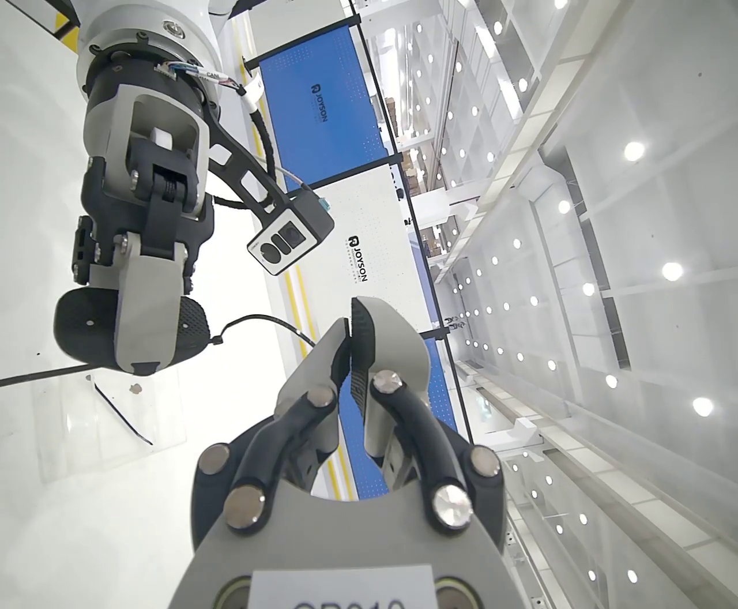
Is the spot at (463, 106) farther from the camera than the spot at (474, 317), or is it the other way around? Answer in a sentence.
In this photo, of the spot at (463, 106) and the spot at (474, 317), the more distant one is the spot at (474, 317).
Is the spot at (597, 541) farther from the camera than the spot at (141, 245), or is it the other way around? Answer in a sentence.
In this photo, of the spot at (597, 541) and the spot at (141, 245), the more distant one is the spot at (597, 541).
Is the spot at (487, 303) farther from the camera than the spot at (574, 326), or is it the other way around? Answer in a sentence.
In this photo, of the spot at (487, 303) and the spot at (574, 326), the more distant one is the spot at (487, 303).
